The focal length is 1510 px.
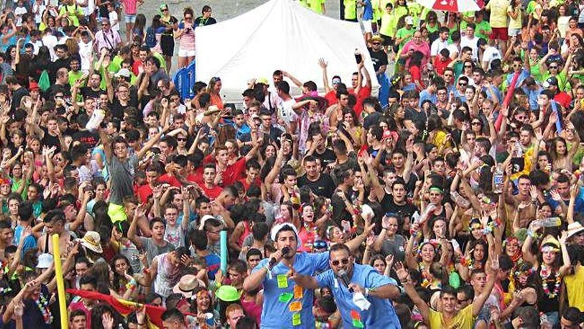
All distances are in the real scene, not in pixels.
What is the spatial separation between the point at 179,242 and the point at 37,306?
2.13 m

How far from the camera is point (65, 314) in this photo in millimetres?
10414

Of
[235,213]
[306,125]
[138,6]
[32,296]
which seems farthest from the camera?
[138,6]

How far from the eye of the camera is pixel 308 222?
13.3 meters

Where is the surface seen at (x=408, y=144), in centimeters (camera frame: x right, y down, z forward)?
(118, -20, 1523)

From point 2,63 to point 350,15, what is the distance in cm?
557

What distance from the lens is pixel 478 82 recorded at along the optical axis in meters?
18.1

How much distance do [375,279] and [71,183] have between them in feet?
16.7

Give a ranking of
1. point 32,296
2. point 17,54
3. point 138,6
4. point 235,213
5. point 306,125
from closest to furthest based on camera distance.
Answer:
point 32,296 → point 235,213 → point 306,125 → point 17,54 → point 138,6

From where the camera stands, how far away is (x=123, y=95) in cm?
1797

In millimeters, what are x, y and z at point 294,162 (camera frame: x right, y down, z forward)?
(30, -20, 15266)

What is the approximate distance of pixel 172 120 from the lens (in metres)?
16.9

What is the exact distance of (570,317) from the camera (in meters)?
11.5

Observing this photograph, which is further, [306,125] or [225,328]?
[306,125]

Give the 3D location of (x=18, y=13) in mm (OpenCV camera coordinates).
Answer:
(-4139, -2283, 22859)

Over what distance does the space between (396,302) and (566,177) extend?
3.36 m

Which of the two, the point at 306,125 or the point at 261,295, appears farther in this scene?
the point at 306,125

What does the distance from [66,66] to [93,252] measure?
24.4ft

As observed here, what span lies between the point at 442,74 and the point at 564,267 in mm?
7575

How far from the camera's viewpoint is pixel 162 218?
13.6m

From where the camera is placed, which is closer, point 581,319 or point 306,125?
point 581,319

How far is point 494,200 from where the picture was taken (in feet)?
45.8

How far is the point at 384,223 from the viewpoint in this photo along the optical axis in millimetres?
13117
